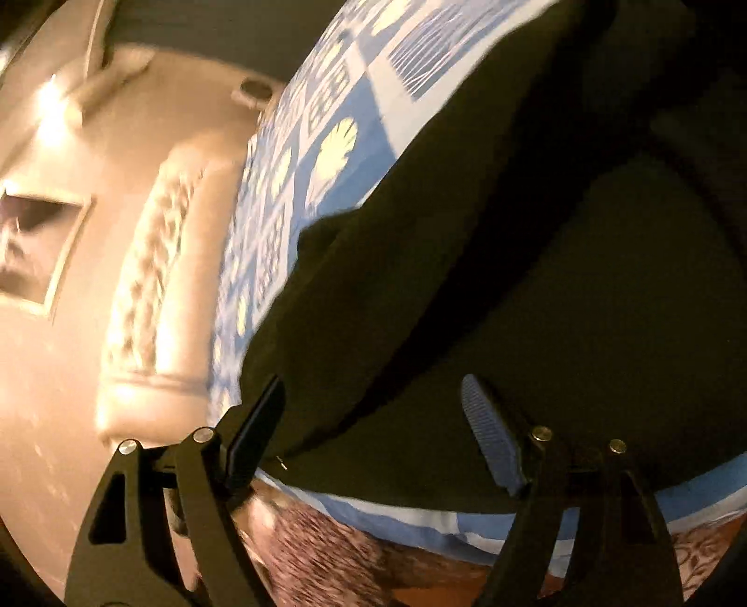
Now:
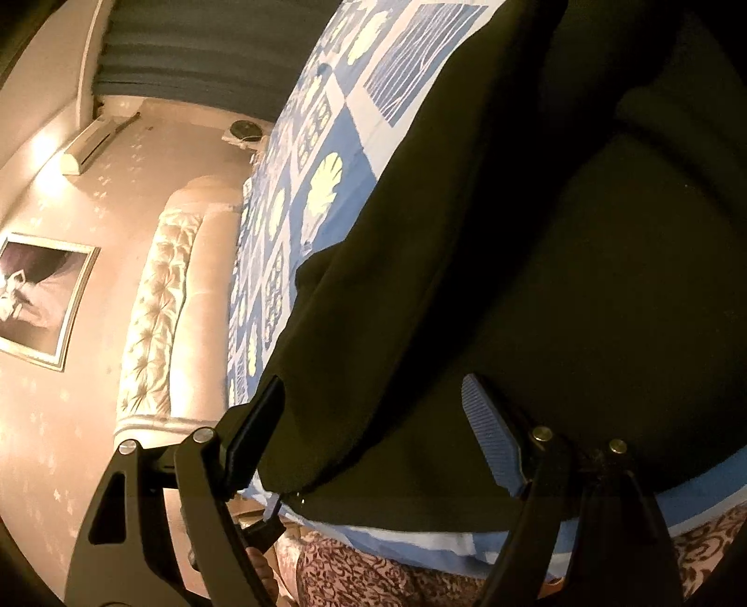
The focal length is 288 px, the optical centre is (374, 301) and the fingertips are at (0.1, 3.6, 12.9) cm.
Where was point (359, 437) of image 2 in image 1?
[348, 413]
